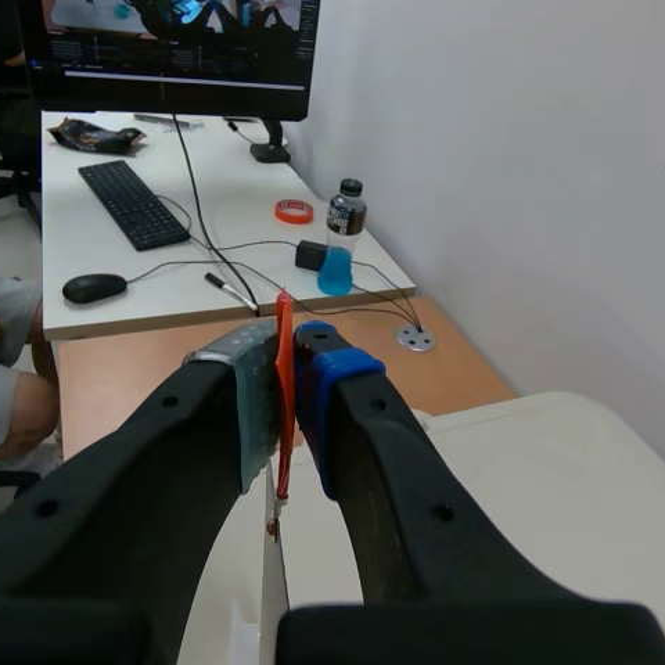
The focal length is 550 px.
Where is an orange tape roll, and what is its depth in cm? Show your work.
Pixel: (293, 209)
Endpoints: (273, 211), (312, 211)
Span in pixels = 312 − 273 = 39 px
Real span ≈ 9.2 cm
Depth = focal length × real span ÷ span in pixels = 550 × 9.2 ÷ 39 = 129.7 cm
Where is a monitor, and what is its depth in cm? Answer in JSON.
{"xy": [168, 57], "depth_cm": 115.0}
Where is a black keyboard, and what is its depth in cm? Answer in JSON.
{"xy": [132, 201], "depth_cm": 118.8}
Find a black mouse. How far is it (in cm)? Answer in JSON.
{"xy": [96, 287], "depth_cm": 92.2}
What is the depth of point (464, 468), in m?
0.499
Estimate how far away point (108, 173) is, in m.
1.275
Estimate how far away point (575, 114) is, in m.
0.734
